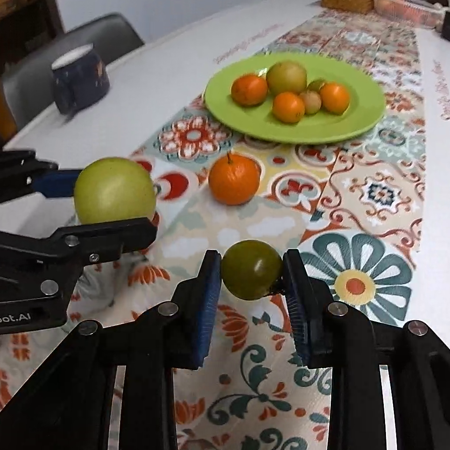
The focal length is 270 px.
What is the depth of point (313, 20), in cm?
61.1
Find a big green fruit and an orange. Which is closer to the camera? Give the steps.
Big green fruit: pixel (114, 190), depth: about 12.3 cm
Orange: pixel (288, 106), depth: about 26.8 cm
Compare the depths: 12.3 < 26.8
Closer to the camera: big green fruit
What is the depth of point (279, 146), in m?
0.269
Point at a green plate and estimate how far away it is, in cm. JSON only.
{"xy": [319, 128], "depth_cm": 26.6}
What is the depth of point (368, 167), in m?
0.243
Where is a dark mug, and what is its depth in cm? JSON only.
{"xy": [79, 76], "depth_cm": 32.5}
